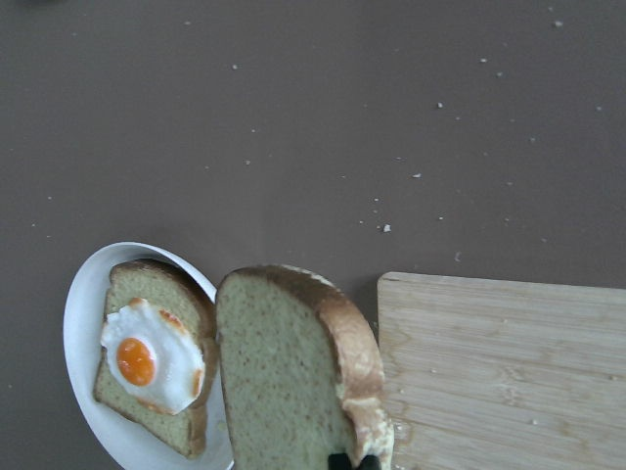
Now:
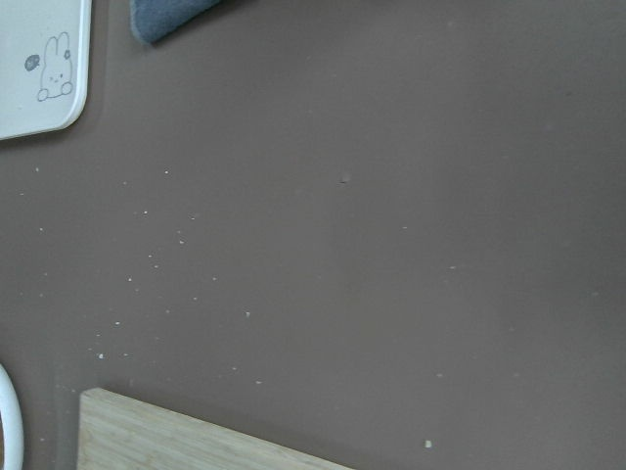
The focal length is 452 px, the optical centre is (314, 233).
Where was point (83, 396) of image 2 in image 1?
[383, 280]
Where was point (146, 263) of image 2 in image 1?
[477, 74]
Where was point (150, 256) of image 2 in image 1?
[486, 59]
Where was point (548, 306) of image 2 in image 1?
out of view
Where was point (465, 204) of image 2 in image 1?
out of view
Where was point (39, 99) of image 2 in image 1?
out of view
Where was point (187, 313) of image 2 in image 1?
[580, 135]
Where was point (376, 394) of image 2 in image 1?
out of view
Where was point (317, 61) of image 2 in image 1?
out of view
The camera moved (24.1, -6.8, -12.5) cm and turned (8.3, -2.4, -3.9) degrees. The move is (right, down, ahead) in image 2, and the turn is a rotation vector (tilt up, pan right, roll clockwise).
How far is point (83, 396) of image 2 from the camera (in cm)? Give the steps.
Same point in image 1: (383, 280)
Lens distortion: small
Without the rotation = (383, 280) rotated by (-8.3, 2.4, 3.9) degrees = (399, 354)
Disparity in x = 399 - 83 = 316 px
Pixels from centre = 399 - 314 = 85 px
Depth = (focal length · move right - pixels from centre · move ahead) / disparity = (452 · 24.1 - 85 · (-12.5)) / 316 = (10893.2 - (-1062.5)) / 316 = 11955.7 / 316 = 37.8 cm
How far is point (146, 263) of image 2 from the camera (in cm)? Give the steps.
Same point in image 1: (477, 74)
Lens distortion: small
Without the rotation = (477, 74) rotated by (-8.3, 2.4, 3.9) degrees = (500, 154)
Disparity in x = 500 - 146 = 354 px
Pixels from centre = 500 - 314 = 186 px
Depth = (focal length · move right - pixels from centre · move ahead) / disparity = (452 · 24.1 - 186 · (-12.5)) / 354 = (10893.2 - (-2325)) / 354 = 13218.2 / 354 = 37.3 cm
